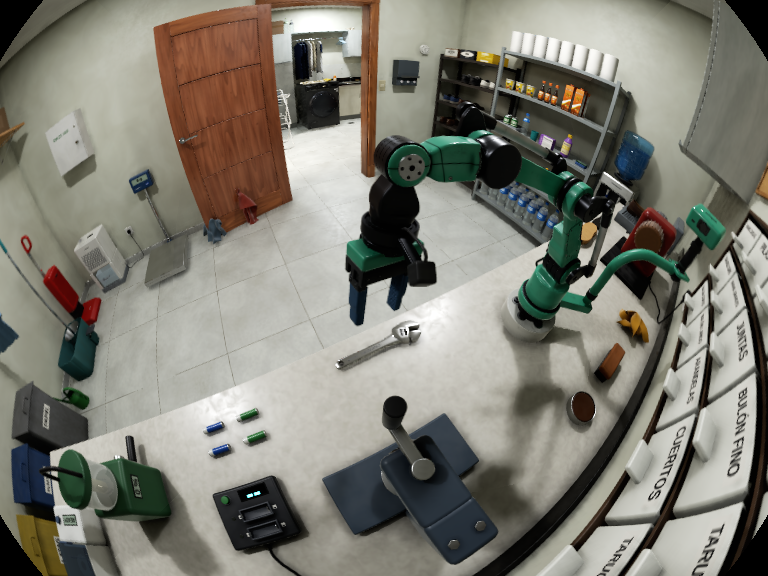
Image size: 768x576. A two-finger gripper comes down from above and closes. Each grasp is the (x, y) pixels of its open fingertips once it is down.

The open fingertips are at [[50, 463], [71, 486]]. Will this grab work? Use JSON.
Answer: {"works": true}

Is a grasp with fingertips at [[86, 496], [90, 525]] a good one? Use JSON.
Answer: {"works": false, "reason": "finger_hits_object"}

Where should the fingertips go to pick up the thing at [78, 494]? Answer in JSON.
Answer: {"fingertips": [[55, 460], [57, 491]]}

